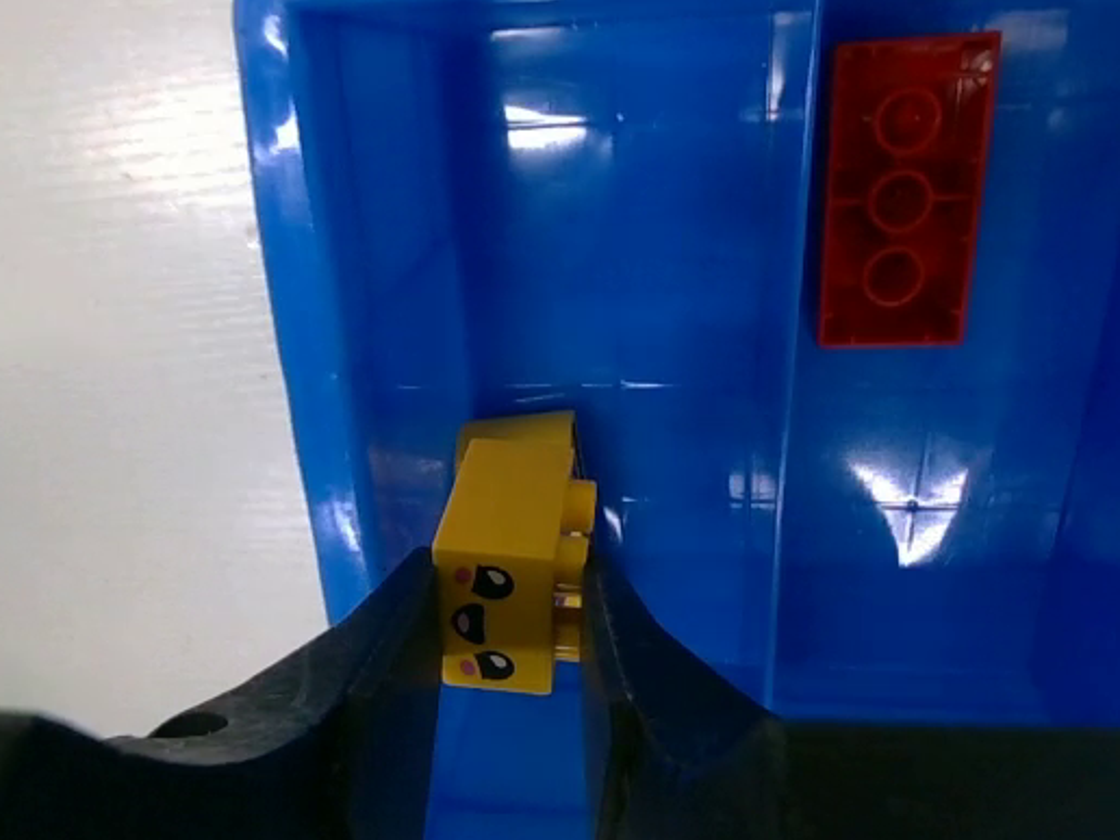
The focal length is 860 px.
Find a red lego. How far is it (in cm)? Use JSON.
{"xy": [912, 98], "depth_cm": 17.4}
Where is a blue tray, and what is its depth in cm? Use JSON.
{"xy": [537, 161], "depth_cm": 21.0}
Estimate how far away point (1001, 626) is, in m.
0.24
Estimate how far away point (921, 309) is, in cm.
19.4
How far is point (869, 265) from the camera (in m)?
0.19
